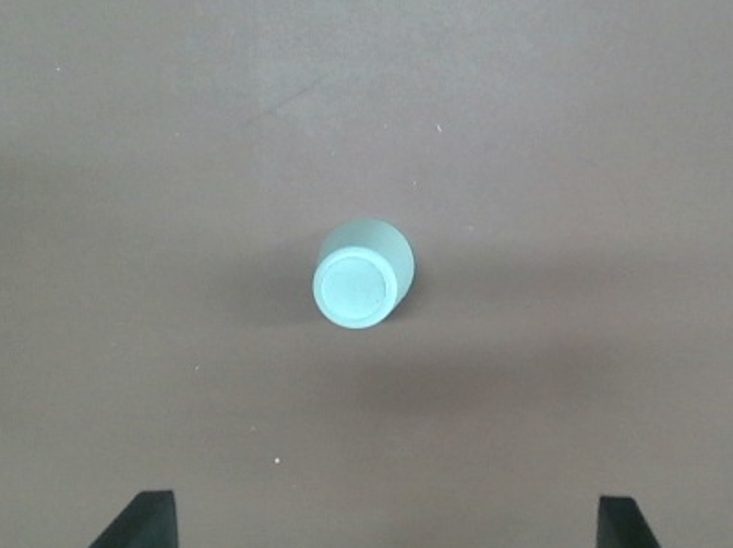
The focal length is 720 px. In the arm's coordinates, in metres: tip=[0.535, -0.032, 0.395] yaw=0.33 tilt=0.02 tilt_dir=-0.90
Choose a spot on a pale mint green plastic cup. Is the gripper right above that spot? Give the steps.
Pale mint green plastic cup: pixel (366, 259)
Spot straight below the gripper: (420, 262)
Gap right in the image ≈ -0.034 m
Gap up in the image ≈ 0.015 m
Image right, in the arm's axes = (cos(yaw), sin(yaw)) = (cos(0.33), sin(0.33)) = (0.946, 0.324)
Image up, in the arm's axes = (-sin(yaw), cos(yaw)) = (-0.324, 0.946)
Move = gap right × image right + gap up × image up = -0.034 × (0.946, 0.324) + 0.015 × (-0.324, 0.946) = (-0.037, 0.003) m
Target = tip + move = (0.535, -0.032) + (-0.037, 0.003) = (0.498, -0.029) m
Distance to move = √((-0.037)² + 0.003²) = 0.037 m
Lined up (within 0.02 m)? 0.037 ≥ 0.02, so no
